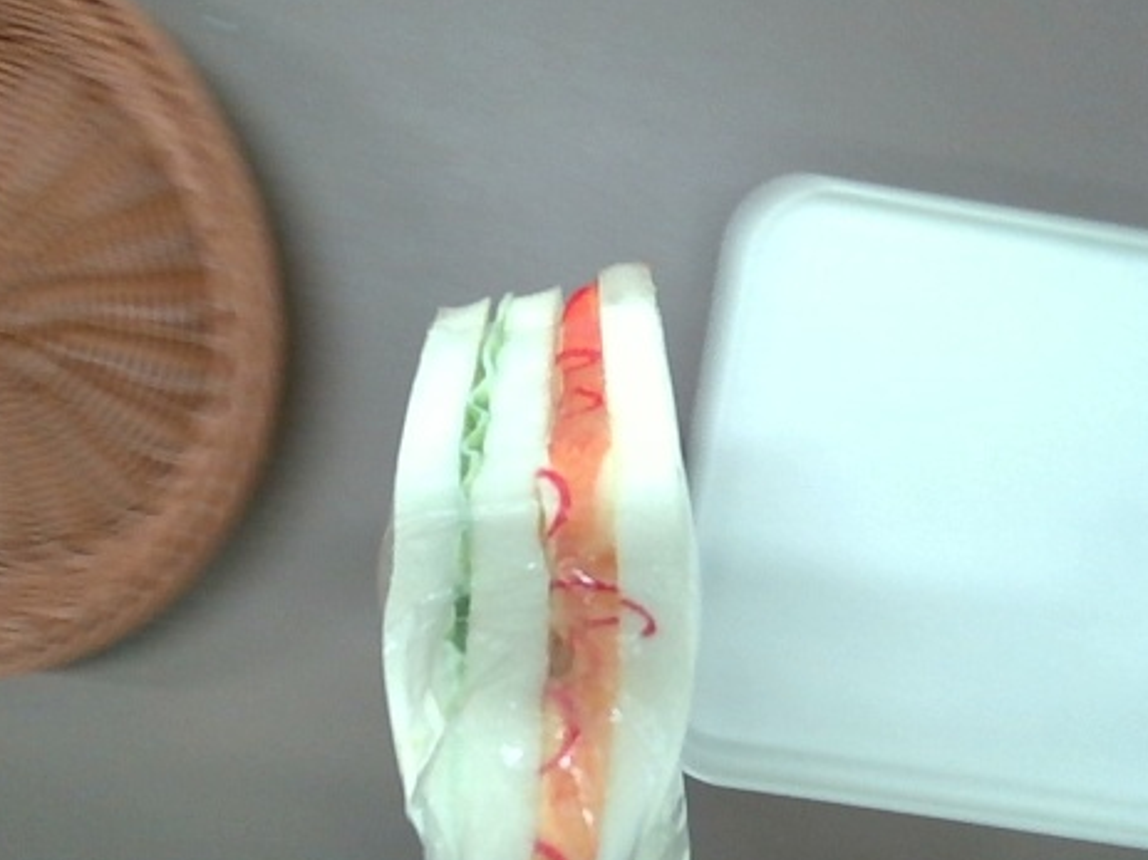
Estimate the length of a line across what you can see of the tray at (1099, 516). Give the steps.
Physical span: about 27.3 cm
Edges: (1017, 830), (1107, 227)
Span in the image = sqrt((1107 - 1017)^2 + (830 - 227)^2) = 610 px
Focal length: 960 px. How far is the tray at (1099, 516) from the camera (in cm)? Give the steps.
Distance = focal length * physical span / span in the image = 960 * 27.3 / 610 = 43.0 cm
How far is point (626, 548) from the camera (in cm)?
14.3
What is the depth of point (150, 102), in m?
0.34
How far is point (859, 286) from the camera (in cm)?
40.4
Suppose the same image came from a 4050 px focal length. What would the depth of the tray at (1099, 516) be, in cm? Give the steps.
Distance = focal length * physical span / span in the image = 4050 * 27.3 / 610 = 181.3 cm
